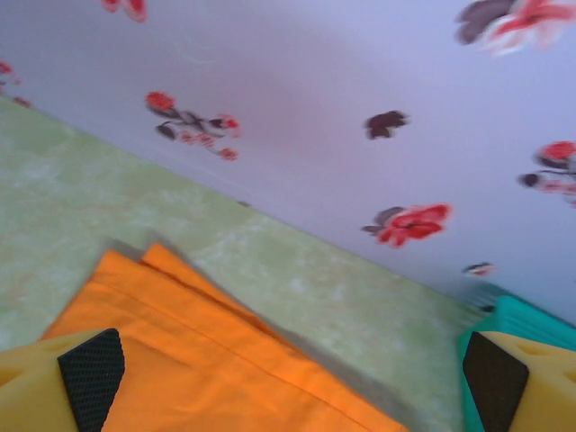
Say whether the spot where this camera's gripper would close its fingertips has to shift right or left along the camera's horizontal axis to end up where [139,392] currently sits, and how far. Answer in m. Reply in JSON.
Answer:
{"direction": "left", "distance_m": 0.136}

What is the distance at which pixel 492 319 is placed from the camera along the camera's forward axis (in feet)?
1.681

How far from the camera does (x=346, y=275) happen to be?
52.8cm

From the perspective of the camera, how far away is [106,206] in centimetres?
40.1

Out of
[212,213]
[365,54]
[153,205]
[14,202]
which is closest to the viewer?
[365,54]

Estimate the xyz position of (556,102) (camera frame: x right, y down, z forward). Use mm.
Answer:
(234, -99, 305)

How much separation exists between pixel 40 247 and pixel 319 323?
13.06 inches

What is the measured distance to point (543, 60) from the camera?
27.9cm

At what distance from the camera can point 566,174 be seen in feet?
1.196

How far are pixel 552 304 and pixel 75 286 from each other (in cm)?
69.5

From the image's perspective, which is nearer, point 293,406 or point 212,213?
point 293,406

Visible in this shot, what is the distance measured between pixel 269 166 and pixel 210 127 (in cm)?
8.2

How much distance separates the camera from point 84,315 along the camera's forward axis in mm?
333

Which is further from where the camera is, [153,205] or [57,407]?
[153,205]

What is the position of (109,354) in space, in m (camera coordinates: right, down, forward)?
(-0.045, 0.035, 0.088)

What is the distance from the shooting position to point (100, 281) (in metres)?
0.350

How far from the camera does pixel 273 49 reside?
1.008 ft

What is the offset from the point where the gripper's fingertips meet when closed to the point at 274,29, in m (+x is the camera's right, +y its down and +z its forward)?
(-0.013, -0.185, 0.197)

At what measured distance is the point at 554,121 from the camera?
1.046 ft

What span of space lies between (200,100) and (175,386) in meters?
0.283

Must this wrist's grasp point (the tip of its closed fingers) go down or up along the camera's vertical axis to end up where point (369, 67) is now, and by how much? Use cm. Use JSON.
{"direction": "up", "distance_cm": 15.9}

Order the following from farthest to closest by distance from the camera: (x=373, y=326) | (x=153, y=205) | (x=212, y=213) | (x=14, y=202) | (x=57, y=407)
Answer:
1. (x=373, y=326)
2. (x=212, y=213)
3. (x=153, y=205)
4. (x=14, y=202)
5. (x=57, y=407)

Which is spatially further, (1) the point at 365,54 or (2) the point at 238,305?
(2) the point at 238,305

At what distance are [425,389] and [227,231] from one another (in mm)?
363

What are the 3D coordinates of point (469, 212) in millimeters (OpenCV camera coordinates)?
(225, -4, 437)

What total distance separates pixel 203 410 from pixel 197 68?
0.326m

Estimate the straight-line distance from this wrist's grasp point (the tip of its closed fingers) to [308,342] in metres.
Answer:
0.378
